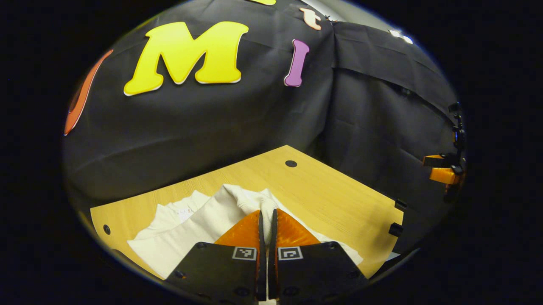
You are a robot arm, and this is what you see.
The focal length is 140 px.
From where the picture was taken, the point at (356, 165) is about 79 centimetres away.
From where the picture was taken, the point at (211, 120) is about 38 centimetres away.
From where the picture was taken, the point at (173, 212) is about 26 centimetres away.
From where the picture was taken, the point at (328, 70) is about 65 centimetres away.
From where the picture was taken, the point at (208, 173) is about 45 centimetres away.
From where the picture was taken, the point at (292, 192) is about 42 centimetres away.
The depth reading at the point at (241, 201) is 15 centimetres.
